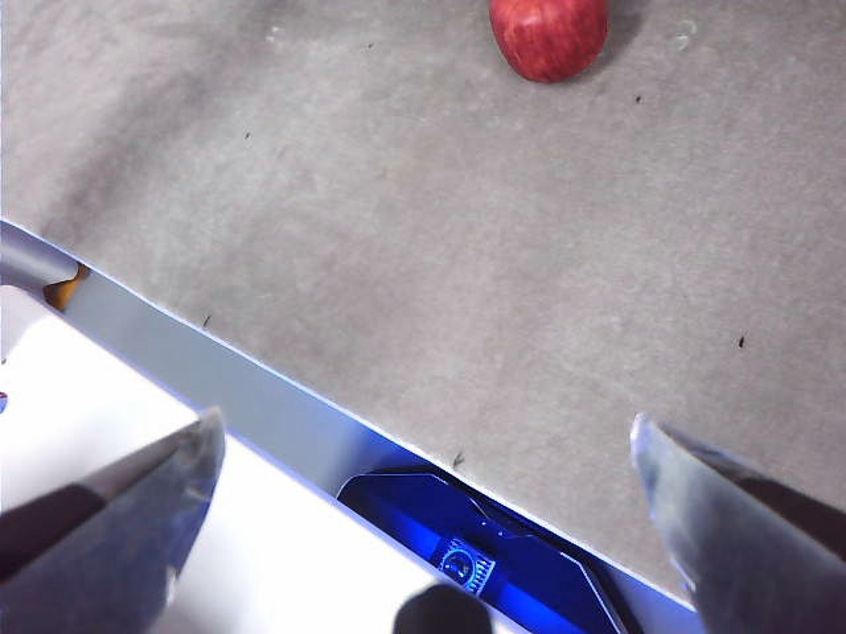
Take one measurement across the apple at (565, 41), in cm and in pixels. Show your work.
True span ≈ 6.7 cm
Edges: (496, 41), (604, 41)
Span in the image = 604 − 496 = 108 px
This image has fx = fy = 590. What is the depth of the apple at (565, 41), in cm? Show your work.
Distance = focal length × true span / span in the image = 590 × 6.7 / 108 = 36.6 cm
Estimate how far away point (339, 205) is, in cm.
43.2
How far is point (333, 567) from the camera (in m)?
0.345
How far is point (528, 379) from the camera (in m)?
0.344
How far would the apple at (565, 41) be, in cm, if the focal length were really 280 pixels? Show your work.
Distance = focal length × true span / span in the image = 280 × 6.7 / 108 = 17.4 cm
